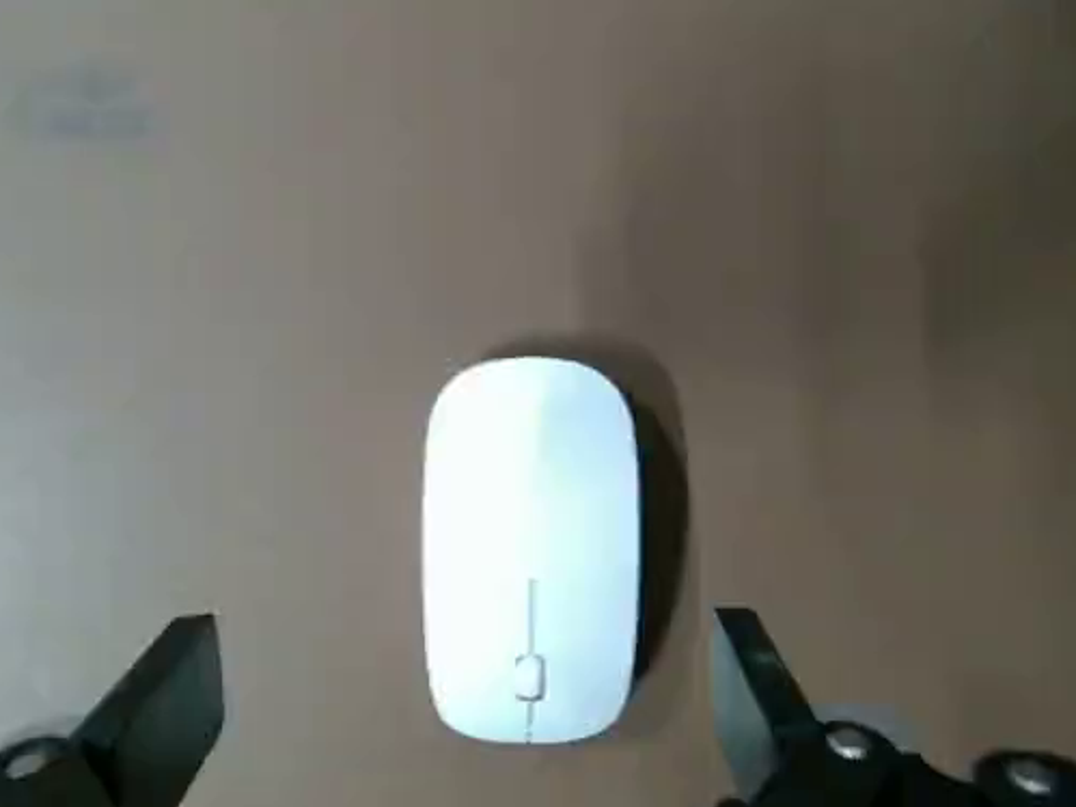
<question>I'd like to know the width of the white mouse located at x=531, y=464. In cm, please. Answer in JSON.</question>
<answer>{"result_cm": 5.8}</answer>
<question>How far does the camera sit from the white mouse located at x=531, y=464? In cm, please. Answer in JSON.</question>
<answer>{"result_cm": 22.3}</answer>
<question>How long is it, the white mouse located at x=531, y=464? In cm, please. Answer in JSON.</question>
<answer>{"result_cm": 11.0}</answer>
